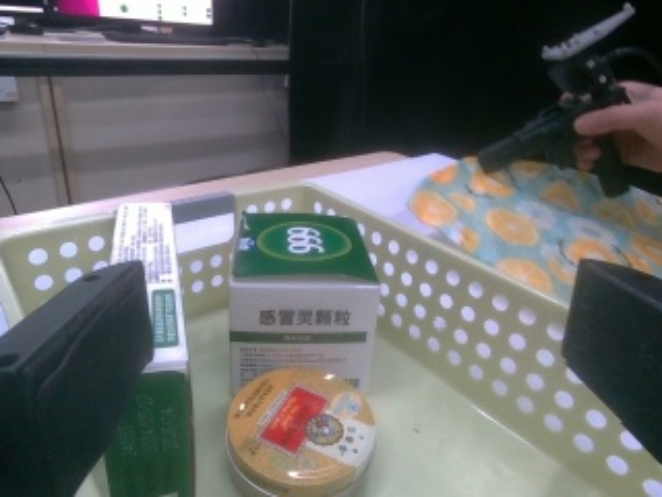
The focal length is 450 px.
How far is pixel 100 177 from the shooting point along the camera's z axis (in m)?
1.46

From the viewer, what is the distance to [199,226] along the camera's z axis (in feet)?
1.01

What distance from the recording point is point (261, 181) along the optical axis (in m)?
0.64

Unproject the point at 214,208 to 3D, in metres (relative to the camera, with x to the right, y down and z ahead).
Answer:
(-0.078, -0.027, 0.296)

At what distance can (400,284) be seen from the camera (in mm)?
289

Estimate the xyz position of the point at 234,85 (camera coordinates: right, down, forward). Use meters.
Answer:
(-0.361, -0.608, 1.665)

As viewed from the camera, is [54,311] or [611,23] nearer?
[54,311]

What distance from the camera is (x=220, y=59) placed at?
1214mm

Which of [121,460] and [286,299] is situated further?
[286,299]

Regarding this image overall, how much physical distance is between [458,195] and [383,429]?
29.2 cm

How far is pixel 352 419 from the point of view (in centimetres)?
21.5

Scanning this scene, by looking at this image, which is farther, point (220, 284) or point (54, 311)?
point (220, 284)

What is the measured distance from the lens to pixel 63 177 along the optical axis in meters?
1.36

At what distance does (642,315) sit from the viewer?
0.08m

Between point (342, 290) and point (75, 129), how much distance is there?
1.44 metres

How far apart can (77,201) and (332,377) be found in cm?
147.7

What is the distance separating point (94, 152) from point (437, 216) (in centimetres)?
133.5

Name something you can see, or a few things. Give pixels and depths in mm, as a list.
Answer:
- tin lid [301, 427]: 208 mm
